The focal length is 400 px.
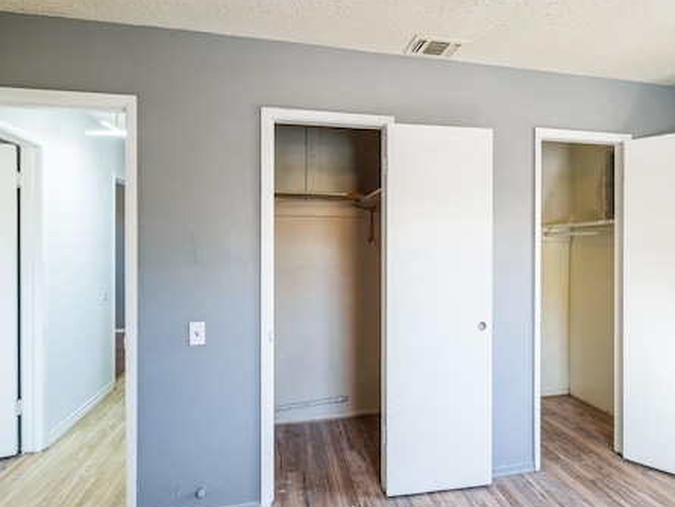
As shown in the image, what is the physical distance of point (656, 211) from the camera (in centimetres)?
246

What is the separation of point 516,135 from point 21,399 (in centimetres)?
372

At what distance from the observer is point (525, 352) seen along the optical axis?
2.50 m

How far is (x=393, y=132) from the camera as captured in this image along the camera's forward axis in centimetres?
224

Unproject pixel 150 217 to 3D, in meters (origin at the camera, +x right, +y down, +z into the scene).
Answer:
(-0.95, -0.18, 2.15)

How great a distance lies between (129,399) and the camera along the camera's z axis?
6.97 ft

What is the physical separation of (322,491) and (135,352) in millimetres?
1311

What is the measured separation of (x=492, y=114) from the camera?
8.13 feet

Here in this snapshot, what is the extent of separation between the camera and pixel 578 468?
2495 mm

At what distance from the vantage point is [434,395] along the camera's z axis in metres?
2.28

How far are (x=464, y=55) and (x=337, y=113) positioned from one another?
2.80ft

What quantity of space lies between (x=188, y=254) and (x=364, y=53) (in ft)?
4.93

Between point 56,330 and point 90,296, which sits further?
point 90,296

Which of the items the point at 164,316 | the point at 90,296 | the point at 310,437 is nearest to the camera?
the point at 164,316

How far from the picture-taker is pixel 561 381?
3817mm

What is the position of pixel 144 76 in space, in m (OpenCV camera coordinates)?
(-0.99, -0.91, 2.16)

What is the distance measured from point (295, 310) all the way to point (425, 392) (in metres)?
1.46

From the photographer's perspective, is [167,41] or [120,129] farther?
[120,129]

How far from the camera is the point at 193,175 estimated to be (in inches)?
86.0

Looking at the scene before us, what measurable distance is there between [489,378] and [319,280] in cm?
162

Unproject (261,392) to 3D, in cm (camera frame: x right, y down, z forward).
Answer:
(-40, 75, 221)

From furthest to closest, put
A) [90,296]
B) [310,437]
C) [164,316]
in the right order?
1. [90,296]
2. [310,437]
3. [164,316]

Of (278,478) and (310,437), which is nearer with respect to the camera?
(278,478)
